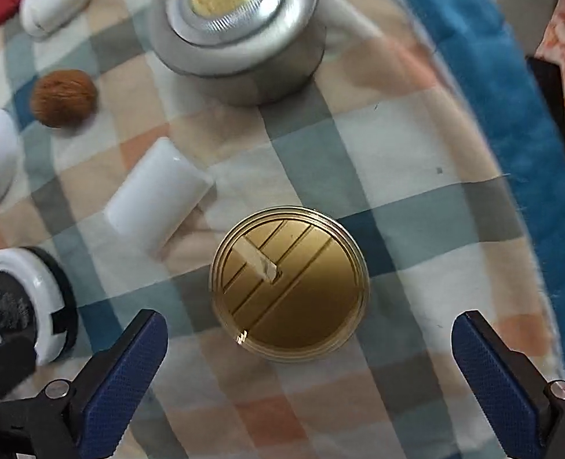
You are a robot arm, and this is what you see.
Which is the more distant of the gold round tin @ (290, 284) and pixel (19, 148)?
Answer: Pixel (19, 148), I'd say.
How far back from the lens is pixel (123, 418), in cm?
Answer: Around 7.9 centimeters.
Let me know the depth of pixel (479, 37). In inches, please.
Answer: I'd estimate 5.2 inches.
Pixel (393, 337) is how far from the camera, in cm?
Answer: The depth is 15.0 centimeters.
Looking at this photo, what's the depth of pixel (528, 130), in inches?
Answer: It's 5.3 inches away.
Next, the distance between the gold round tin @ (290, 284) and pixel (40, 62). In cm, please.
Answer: It comes to 19.7 centimeters.
